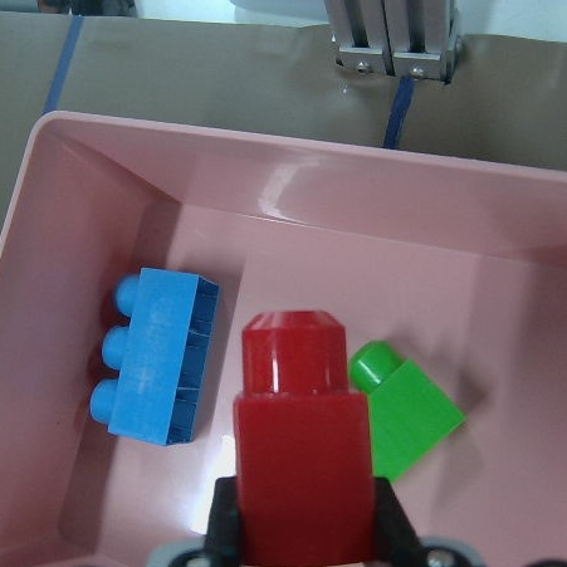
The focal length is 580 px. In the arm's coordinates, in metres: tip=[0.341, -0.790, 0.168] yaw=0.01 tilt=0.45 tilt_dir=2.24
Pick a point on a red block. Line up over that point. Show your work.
Red block: at (304, 480)
Going straight down, the gripper lands at: (302, 512)
Offset right in the image ≈ 0.007 m
Offset up in the image ≈ 0.010 m
Image right, in the arm's axes = (cos(yaw), sin(yaw)) = (cos(0.01), sin(0.01)) = (1.000, 0.010)
Image up, in the arm's axes = (-sin(yaw), cos(yaw)) = (-0.010, 1.000)
Move = offset right * image right + offset up * image up = 0.007 * (1.000, 0.010) + 0.010 * (-0.010, 1.000) = (0.007, 0.010) m
Target = tip + move = (0.341, -0.790) + (0.007, 0.010) = (0.348, -0.780) m
Length of the move = sqrt(0.007^2 + 0.010^2) = 0.012 m
Already lined up (within 0.02 m)? 0.012 < 0.02, so yes
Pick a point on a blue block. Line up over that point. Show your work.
Blue block: at (157, 352)
Going straight down, the gripper lands at: (302, 512)
Offset right in the image ≈ -0.110 m
Offset up in the image ≈ 0.071 m
Image right, in the arm's axes = (cos(yaw), sin(yaw)) = (cos(0.01), sin(0.01)) = (1.000, 0.010)
Image up, in the arm's axes = (-sin(yaw), cos(yaw)) = (-0.010, 1.000)
Move = offset right * image right + offset up * image up = -0.110 * (1.000, 0.010) + 0.071 * (-0.010, 1.000) = (-0.111, 0.070) m
Target = tip + move = (0.341, -0.790) + (-0.111, 0.070) = (0.230, -0.720) m
Length of the move = sqrt((-0.111)^2 + 0.070^2) = 0.131 m
Already lined up (within 0.02 m)? 0.131 >= 0.02, so no
